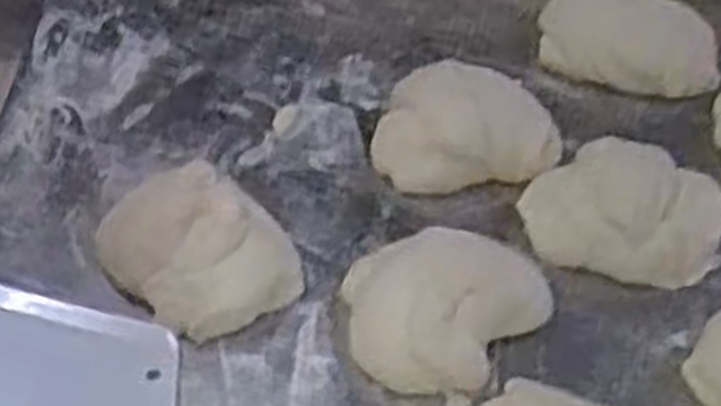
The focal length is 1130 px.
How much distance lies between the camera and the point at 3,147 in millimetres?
729

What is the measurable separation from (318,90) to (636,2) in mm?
234

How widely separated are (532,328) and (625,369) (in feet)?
0.180

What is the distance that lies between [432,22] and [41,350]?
0.376 meters

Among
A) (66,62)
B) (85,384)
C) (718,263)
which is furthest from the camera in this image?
(66,62)

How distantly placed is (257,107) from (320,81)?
0.051 m

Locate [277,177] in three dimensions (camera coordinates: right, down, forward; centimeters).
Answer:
(-5.3, -1.7, 72.9)

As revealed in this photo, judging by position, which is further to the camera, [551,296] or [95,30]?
[95,30]

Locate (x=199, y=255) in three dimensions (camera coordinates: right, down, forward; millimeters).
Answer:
(-91, 30, 635)

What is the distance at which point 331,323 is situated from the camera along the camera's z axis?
0.652 meters

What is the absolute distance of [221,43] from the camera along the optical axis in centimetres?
82.9

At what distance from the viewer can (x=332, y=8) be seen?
32.85 inches

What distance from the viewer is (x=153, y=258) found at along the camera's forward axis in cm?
62.8

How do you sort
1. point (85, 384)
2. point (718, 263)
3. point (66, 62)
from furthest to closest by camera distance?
1. point (66, 62)
2. point (718, 263)
3. point (85, 384)

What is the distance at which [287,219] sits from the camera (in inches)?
27.61

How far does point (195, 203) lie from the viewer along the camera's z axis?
2.075 ft

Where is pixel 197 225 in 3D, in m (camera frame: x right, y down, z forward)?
(-0.092, 0.013, 0.633)

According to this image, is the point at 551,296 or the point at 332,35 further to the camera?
the point at 332,35

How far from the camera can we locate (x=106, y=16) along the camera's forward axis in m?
0.825

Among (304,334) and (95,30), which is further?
(95,30)

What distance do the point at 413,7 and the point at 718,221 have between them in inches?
10.71

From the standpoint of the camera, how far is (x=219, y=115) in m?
0.757

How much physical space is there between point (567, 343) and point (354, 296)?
0.122 m
